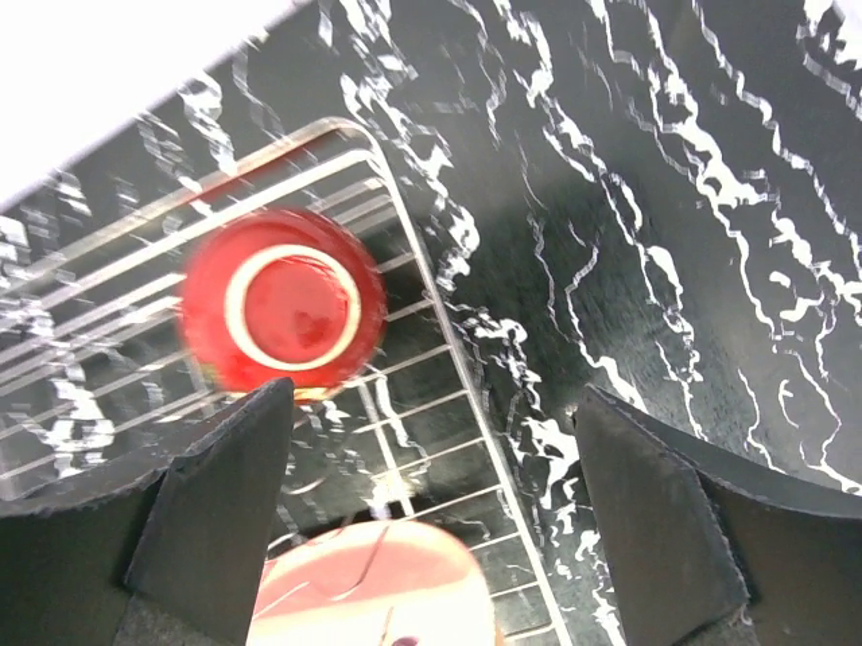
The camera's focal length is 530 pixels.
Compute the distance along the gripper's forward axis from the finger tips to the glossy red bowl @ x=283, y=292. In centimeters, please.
9.2 cm.
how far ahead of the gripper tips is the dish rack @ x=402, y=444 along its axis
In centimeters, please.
8.8 cm.
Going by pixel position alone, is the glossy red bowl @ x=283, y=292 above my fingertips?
Yes.
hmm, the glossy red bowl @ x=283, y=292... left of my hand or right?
Left.
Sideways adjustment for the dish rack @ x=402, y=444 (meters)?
0.021 m to the left.
